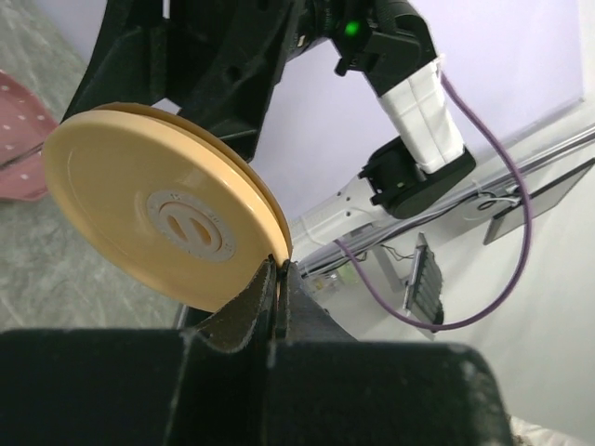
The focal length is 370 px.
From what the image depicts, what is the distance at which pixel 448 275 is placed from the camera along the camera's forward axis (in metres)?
1.107

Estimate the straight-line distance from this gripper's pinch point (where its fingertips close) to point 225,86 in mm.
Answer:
90

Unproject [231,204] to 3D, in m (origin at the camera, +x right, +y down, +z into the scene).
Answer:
(-0.023, -0.007, 0.127)

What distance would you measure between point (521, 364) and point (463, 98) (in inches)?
44.34

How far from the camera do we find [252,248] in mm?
141

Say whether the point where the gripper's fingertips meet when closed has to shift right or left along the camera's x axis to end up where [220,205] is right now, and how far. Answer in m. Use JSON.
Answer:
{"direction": "left", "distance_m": 0.021}

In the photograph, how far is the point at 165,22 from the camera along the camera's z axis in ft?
0.652

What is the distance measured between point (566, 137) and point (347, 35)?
799 mm

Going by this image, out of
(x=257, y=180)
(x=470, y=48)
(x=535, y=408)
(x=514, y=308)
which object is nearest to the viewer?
(x=257, y=180)

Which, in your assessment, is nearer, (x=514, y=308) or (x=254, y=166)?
(x=254, y=166)

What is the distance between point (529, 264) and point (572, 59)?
1.960 feet

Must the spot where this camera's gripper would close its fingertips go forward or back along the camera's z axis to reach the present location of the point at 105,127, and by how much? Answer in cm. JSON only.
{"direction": "back", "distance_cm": 3.1}

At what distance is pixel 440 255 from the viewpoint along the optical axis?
1.060m

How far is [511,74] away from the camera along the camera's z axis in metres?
0.781

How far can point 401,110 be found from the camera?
1.152ft

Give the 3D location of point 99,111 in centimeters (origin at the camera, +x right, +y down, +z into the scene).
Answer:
(-6.6, -3.8, 12.1)

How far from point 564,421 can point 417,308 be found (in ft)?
4.855

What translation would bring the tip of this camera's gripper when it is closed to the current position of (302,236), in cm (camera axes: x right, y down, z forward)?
(1.5, -0.1, 39.1)

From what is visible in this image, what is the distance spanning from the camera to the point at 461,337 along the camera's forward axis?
4.212ft

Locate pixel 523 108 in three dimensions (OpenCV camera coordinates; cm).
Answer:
(52.4, -27.0, 82.8)

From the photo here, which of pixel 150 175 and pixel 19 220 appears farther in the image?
pixel 19 220

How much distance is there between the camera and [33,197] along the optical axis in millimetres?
398

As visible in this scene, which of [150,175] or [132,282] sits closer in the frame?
[150,175]

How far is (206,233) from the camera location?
0.146m

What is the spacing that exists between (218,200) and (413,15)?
22.6cm

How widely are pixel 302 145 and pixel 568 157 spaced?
2.081ft

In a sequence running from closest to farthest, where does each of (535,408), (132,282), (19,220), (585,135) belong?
(19,220) < (132,282) < (585,135) < (535,408)
